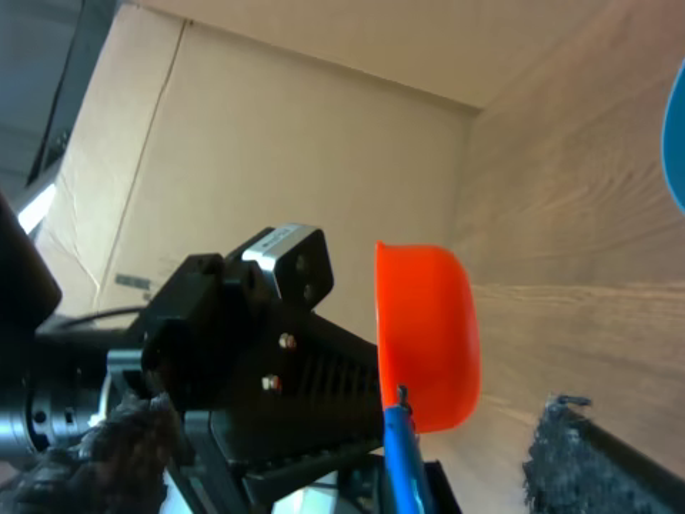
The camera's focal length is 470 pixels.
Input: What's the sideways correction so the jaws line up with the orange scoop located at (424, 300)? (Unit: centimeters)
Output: Right: 2.0 centimeters
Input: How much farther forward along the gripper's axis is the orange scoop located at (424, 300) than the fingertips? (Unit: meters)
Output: 0.050 meters
